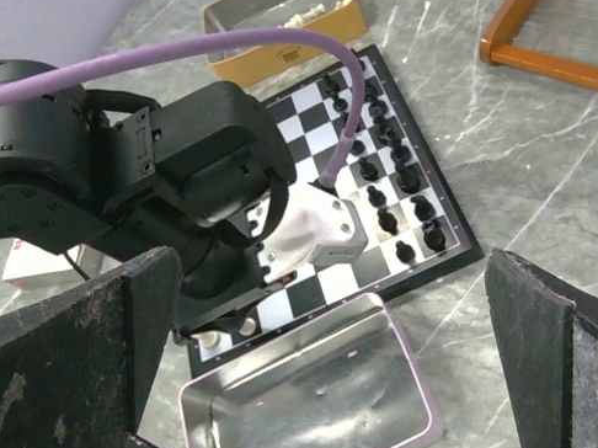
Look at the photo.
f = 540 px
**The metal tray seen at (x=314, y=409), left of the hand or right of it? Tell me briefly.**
From what I can see, left.

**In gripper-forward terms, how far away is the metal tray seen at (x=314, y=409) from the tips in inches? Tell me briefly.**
Around 2.8 in forward.

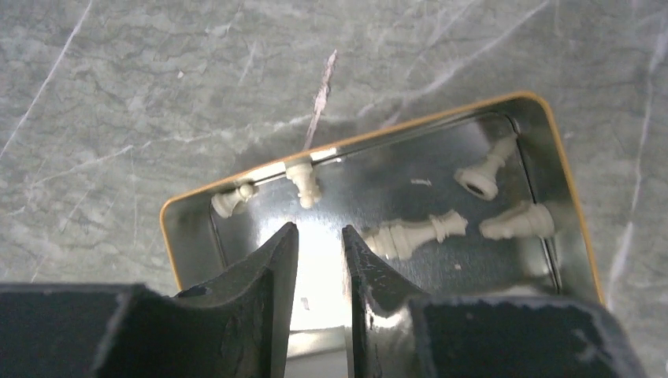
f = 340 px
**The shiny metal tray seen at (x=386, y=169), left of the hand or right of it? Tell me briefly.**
From what I can see, right.

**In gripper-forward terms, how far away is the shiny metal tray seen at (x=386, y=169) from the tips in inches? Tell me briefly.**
Around 2.1 in forward.

